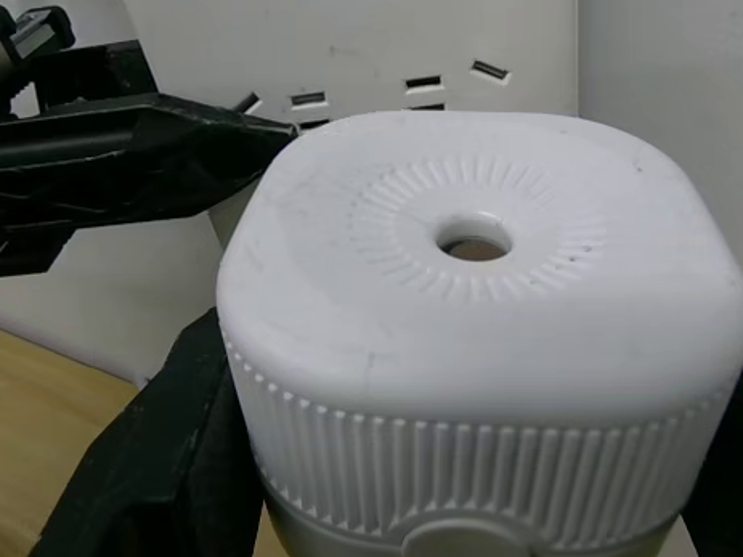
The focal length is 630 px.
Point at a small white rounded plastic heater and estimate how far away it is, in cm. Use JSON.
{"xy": [485, 312], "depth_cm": 6.1}
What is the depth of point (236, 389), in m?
0.073
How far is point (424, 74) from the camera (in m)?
0.137
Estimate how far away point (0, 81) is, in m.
0.150
